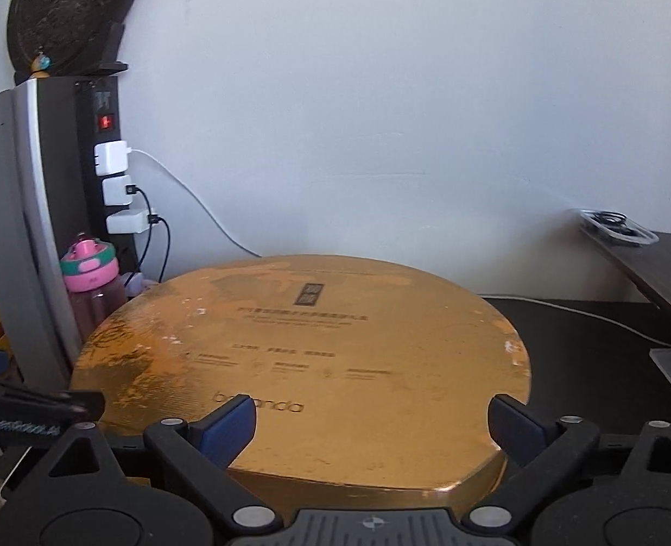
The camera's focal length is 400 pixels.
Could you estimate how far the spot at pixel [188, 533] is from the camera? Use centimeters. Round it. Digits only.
5
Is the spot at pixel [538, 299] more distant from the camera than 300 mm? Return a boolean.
True
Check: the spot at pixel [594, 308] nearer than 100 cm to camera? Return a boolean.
True
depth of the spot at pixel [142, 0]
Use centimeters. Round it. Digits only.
50
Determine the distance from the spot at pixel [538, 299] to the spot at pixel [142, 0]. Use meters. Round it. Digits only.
0.81
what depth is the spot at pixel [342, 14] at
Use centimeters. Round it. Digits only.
48
